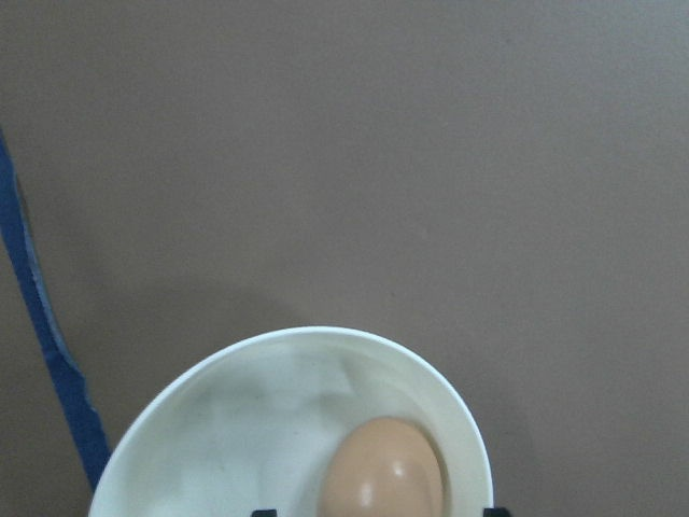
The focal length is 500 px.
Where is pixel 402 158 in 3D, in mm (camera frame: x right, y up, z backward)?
(23, 42, -204)

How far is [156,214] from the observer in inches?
7.05

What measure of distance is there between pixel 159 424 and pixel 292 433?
4.9cm

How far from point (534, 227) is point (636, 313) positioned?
0.070 meters

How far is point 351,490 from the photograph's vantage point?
170mm

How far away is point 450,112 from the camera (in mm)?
210

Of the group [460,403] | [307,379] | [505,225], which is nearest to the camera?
[460,403]

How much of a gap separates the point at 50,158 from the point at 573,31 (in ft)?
0.728

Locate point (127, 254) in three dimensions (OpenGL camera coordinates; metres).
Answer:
(-0.077, 0.002, -0.177)

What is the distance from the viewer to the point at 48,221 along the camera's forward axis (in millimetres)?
170

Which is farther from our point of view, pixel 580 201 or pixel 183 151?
pixel 580 201

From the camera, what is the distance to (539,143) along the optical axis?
0.222m

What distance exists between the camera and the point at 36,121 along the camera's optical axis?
0.550ft

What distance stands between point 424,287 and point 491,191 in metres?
0.051

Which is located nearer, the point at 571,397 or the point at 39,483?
the point at 39,483

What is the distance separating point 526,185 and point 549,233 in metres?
0.024

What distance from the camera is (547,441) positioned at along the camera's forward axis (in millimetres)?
227

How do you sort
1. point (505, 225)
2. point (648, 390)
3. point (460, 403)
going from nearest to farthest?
1. point (460, 403)
2. point (505, 225)
3. point (648, 390)

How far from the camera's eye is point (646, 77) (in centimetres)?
23.8

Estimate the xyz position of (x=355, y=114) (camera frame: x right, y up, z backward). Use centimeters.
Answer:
(0.4, 5.8, -19.8)

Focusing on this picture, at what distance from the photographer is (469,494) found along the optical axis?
17.4 centimetres

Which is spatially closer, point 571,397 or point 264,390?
point 264,390

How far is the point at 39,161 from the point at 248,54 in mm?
82
